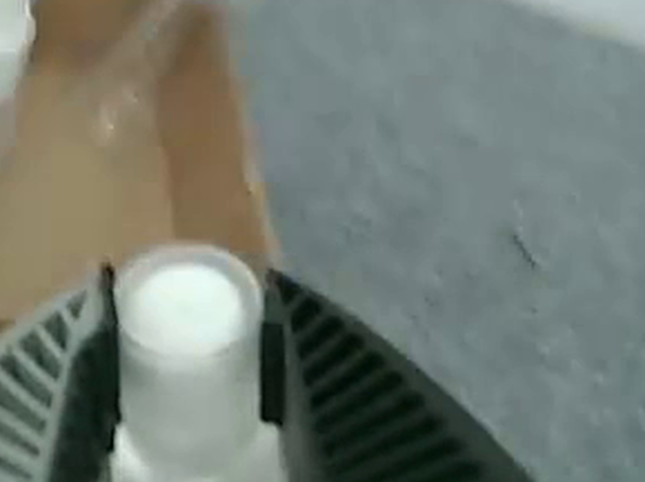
[INFO] point [630, 138] range from camera: 627 mm
[INFO] straight-line distance point [192, 434] to point [234, 476]: 11 mm
[INFO] point [445, 183]-point [63, 329] closer to camera: Point [63, 329]
[INFO] distance camera to point [234, 476]: 142 mm
[INFO] point [192, 434] depth estimate: 135 mm
[INFO] distance to point [490, 316] minus distance to point [94, 34]: 86 mm
